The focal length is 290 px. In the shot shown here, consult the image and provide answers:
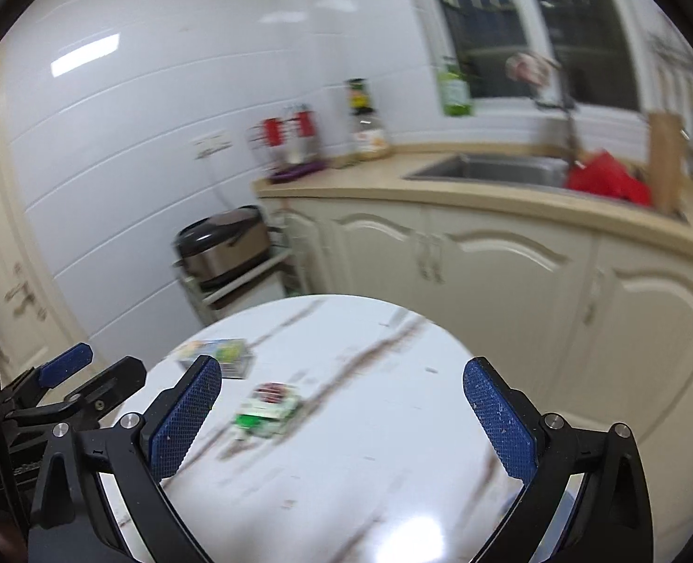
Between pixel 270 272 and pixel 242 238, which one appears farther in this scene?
pixel 270 272

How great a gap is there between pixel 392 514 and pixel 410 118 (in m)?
1.303

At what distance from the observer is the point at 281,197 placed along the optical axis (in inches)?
42.89

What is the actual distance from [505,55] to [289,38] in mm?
982

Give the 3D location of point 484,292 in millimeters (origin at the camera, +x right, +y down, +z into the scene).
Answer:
(347, 28, 672)

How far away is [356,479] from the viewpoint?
0.227 metres

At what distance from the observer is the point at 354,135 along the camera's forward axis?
1148 millimetres

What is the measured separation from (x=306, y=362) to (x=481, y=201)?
467 millimetres

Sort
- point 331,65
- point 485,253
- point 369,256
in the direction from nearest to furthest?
1. point 485,253
2. point 369,256
3. point 331,65

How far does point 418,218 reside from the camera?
70.2 centimetres

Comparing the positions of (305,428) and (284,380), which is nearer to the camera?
(305,428)

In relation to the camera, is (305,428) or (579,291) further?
(579,291)

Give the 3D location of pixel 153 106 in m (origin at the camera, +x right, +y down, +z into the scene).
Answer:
(-0.749, -0.679, 0.786)

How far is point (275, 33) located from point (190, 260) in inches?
46.08

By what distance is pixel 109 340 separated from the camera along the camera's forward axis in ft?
2.880

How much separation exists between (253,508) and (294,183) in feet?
3.489

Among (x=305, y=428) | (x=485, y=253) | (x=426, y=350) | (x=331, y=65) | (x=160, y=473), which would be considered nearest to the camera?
(x=160, y=473)

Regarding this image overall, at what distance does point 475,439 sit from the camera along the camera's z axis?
0.232m

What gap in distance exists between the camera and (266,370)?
0.384 m

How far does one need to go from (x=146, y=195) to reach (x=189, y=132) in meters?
0.308

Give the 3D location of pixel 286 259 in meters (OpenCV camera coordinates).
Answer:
(-0.235, -0.084, 1.114)

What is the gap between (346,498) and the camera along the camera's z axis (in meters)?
0.212

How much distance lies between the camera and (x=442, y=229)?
667 millimetres
